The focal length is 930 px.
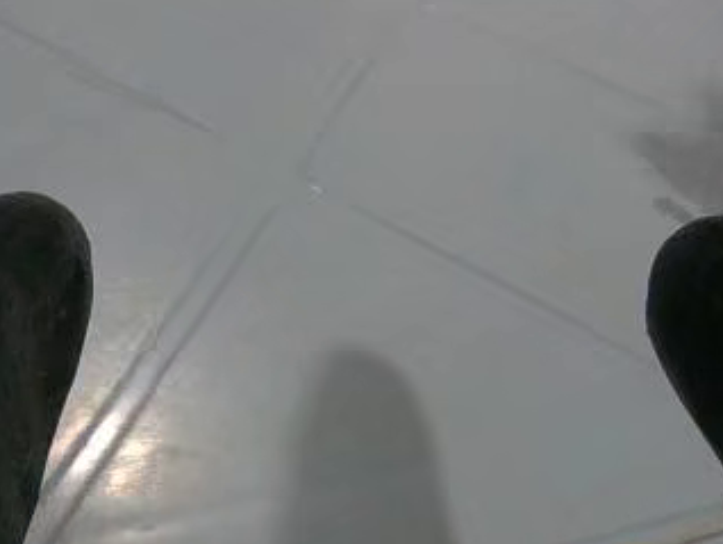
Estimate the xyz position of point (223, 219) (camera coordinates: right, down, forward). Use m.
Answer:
(-0.027, -0.011, 0.184)

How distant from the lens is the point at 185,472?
0.14 metres

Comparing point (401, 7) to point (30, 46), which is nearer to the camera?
point (30, 46)

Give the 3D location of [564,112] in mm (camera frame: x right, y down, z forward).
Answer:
(54, -43, 247)

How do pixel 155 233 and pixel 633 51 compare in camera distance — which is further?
pixel 633 51

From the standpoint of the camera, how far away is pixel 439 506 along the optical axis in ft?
0.47

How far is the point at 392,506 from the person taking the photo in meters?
0.14

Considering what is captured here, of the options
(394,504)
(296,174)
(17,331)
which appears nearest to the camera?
(17,331)

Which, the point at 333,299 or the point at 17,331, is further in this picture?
the point at 333,299

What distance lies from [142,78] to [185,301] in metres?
0.08

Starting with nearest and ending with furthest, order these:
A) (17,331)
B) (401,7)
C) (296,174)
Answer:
(17,331) < (296,174) < (401,7)

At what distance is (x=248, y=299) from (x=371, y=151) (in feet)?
0.20

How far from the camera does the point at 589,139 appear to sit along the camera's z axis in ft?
0.78

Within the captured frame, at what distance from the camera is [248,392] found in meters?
0.15

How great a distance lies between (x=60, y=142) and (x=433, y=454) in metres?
0.10

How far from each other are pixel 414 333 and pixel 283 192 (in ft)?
0.14

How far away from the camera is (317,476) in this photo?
14.3cm

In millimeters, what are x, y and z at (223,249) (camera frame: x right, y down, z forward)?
(-26, -5, 177)

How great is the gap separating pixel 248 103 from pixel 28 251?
13.7 centimetres

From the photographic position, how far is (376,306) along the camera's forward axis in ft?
0.57

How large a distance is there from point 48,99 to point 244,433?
0.10m

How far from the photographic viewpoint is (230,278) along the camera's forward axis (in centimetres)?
17.1

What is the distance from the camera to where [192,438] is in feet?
0.47
